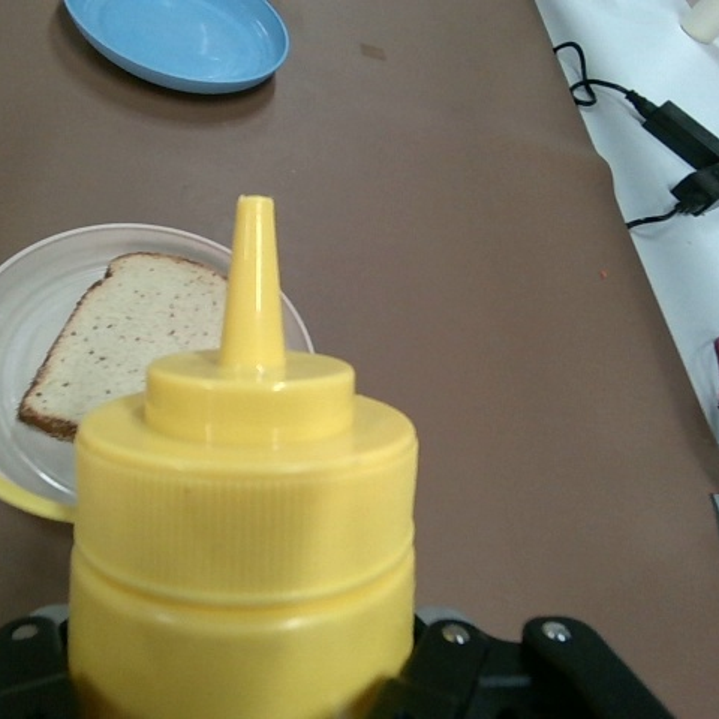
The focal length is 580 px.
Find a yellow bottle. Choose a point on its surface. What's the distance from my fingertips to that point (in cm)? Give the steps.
Where the fingertips would meet: at (263, 573), depth ~ 16.4 cm
Yellow bottle: at (243, 554), depth ~ 8.3 cm
Ahead = object depth - fingertip depth = 8.3 - 16.4 = -8.1 cm
Right of the fingertips ~ 0.2 cm
Down from the fingertips ~ -3.2 cm
Distance = sqrt(ahead**2 + right**2 + down**2) = sqrt((-8.1)**2 + 0.2**2 + (-3.2)**2) = 8.7 cm
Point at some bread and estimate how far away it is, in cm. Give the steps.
Position in the image: (156, 306)
Edge pixels: (25, 391), (216, 271)
Apparent span = sqrt((216 - 25)**2 + (391 - 271)**2) = 226 px
Actual span ~ 13.7 cm
Depth = focal length * actual span / apparent span = 580 * 13.7 / 226 = 35.2 cm
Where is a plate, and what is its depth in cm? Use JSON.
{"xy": [189, 45], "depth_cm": 51.4}
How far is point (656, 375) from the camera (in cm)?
49.9
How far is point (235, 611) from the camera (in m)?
0.08
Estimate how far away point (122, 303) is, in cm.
34.4
